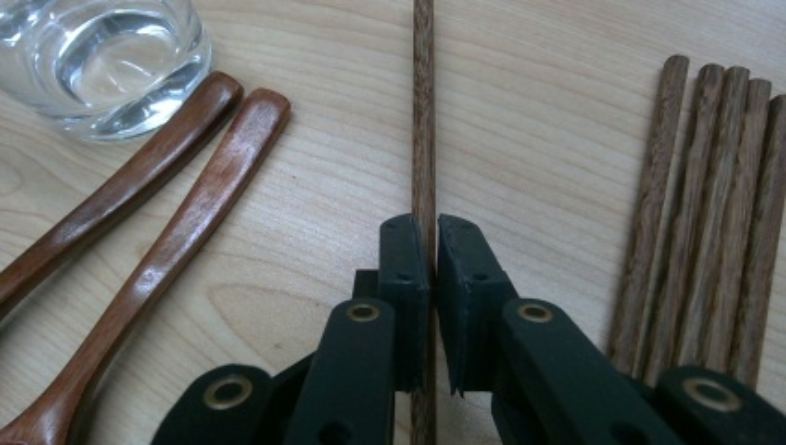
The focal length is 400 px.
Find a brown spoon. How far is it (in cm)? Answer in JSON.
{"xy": [180, 138], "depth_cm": 13.6}
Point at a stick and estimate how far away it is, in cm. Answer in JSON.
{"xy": [629, 316], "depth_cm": 10.9}
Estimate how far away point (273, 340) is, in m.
0.116
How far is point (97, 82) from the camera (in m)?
0.146
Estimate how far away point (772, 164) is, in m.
0.124
